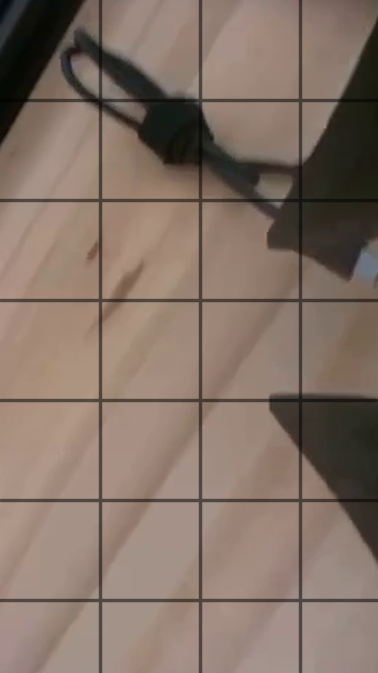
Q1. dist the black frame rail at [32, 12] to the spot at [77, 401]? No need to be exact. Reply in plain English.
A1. It comes to 150 mm.

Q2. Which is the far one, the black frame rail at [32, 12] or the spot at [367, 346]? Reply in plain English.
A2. The black frame rail at [32, 12] lies farther out.

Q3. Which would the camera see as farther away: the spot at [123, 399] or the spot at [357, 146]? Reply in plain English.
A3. The spot at [123, 399] is deeper.

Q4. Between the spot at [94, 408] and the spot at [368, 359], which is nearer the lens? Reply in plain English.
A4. The spot at [368, 359] is closer to the camera.

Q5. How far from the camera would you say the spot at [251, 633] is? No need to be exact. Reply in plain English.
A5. Around 135 mm.

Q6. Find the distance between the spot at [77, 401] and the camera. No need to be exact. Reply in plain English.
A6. Somewhere near 167 mm.

